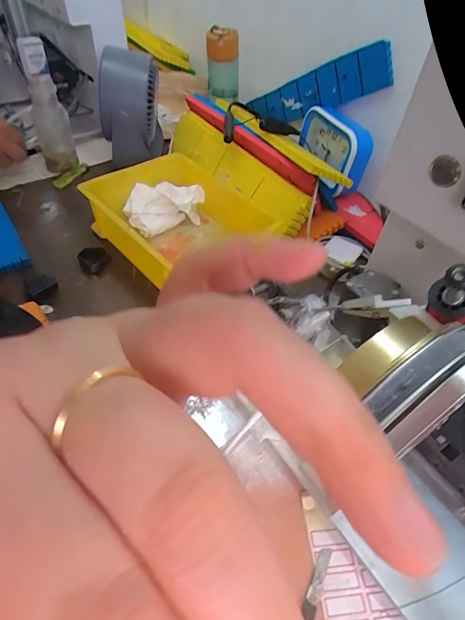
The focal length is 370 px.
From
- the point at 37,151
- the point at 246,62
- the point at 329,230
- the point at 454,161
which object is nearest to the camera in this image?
the point at 454,161

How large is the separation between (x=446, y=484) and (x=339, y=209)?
42.9cm

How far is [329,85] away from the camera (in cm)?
60.4

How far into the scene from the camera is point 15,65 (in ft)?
2.281

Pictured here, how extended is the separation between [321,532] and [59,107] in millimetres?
713

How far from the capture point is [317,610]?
27.7cm

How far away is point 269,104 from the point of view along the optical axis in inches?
28.28

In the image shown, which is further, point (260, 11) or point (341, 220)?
point (260, 11)

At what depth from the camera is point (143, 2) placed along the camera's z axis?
970mm

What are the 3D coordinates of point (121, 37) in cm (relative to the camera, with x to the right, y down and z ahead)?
(-24.5, -59.8, 81.8)

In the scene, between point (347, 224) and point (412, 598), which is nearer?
point (412, 598)

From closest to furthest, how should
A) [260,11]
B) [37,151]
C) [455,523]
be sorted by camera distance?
[455,523]
[37,151]
[260,11]

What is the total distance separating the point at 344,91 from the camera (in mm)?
589

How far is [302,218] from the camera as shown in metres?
0.541

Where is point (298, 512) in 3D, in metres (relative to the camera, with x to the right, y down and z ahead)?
(0.057, 0.176, 0.322)

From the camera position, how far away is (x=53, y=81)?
63.0 centimetres

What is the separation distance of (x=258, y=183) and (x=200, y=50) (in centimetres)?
51.0

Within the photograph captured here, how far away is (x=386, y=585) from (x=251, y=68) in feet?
3.649

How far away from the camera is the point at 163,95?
31.25 inches

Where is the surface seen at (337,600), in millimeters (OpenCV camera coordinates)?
(80, 222, 283)

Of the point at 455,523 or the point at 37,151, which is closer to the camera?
the point at 455,523

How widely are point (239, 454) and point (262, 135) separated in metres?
0.470

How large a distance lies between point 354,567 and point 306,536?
42 mm
